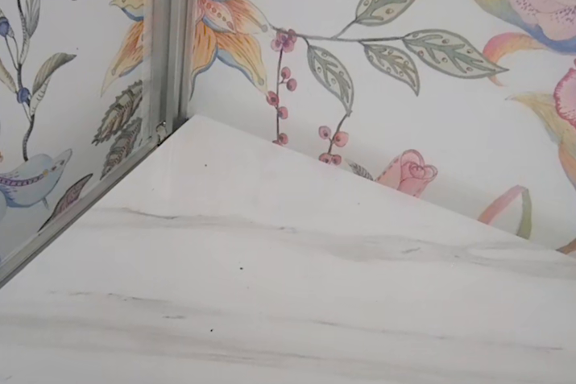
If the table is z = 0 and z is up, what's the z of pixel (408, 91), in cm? Relative to the table, the height of pixel (408, 91) is 8.7 centimetres.
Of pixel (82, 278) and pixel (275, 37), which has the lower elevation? Of pixel (82, 278) and pixel (275, 37), pixel (82, 278) is lower.
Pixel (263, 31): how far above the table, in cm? Measured up from the table, pixel (263, 31) is at 9.8 centimetres.
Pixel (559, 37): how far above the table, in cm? Measured up from the table, pixel (559, 37) is at 16.5 centimetres.
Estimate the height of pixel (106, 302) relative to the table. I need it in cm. Relative to the table, the height of pixel (106, 302) is 0.0 centimetres.
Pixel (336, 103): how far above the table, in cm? Relative to the table, the height of pixel (336, 103) is 5.2 centimetres.
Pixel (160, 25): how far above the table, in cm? Pixel (160, 25) is 8.5 centimetres above the table.
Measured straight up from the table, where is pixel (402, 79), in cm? Pixel (402, 79) is 9.6 centimetres above the table.
